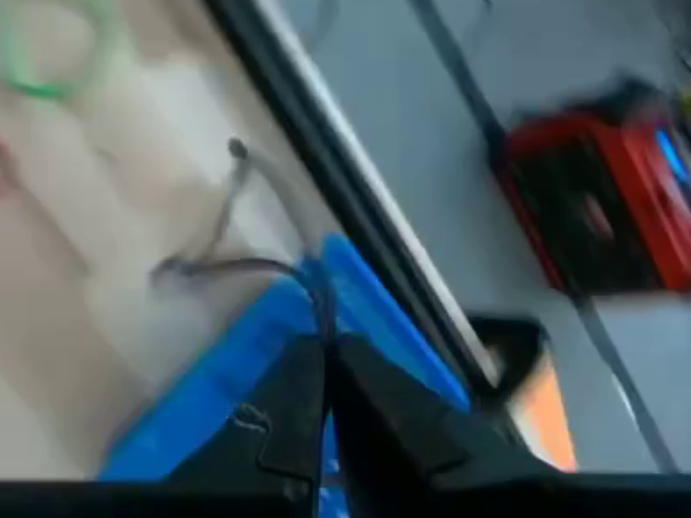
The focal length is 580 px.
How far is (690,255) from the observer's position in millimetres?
1379

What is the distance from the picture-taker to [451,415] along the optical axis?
0.07 meters

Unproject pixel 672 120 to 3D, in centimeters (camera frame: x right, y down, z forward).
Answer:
(71.3, -30.6, 135.9)

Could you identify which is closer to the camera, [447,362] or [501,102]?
[447,362]

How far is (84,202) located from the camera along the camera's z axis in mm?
257

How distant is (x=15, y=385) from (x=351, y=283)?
15.6 centimetres

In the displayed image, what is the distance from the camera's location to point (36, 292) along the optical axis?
9.51 inches

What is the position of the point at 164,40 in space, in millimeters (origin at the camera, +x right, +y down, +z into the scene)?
(-92, -111, 285)

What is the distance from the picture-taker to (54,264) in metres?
0.25

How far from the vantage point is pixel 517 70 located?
1.73 meters

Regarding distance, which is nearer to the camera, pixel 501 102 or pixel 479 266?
pixel 479 266

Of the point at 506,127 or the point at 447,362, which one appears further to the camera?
the point at 506,127

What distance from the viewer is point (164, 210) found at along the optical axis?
27.7 centimetres

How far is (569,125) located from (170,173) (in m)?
1.27

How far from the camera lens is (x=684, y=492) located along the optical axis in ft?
0.12

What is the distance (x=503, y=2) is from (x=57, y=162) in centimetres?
173.7

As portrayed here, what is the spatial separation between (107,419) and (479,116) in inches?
59.75

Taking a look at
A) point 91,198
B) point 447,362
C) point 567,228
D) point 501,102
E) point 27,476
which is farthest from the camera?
point 501,102

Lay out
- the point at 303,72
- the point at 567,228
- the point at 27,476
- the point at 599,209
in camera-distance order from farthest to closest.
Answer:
the point at 567,228 → the point at 599,209 → the point at 303,72 → the point at 27,476

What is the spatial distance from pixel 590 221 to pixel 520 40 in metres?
0.62

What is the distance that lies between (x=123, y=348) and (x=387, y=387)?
21.0 cm

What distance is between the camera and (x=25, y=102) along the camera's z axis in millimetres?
246

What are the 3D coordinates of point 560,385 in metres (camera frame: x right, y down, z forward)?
(0.593, 0.354, 1.693)
